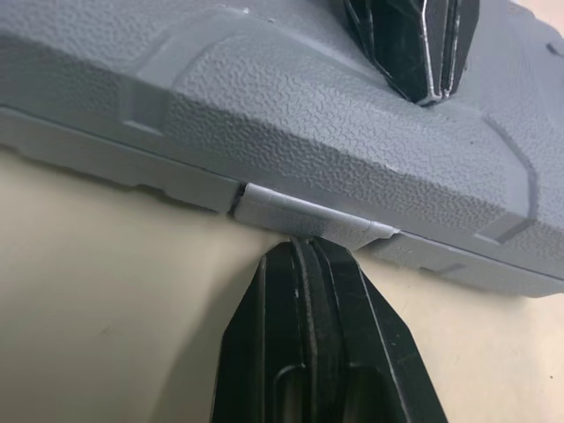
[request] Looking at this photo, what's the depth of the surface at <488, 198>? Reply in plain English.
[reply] Somewhere near 7.4 cm.
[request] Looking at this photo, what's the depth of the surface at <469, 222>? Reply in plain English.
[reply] Somewhere near 7.9 cm.
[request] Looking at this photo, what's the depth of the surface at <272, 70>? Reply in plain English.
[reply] Somewhere near 6.5 cm.
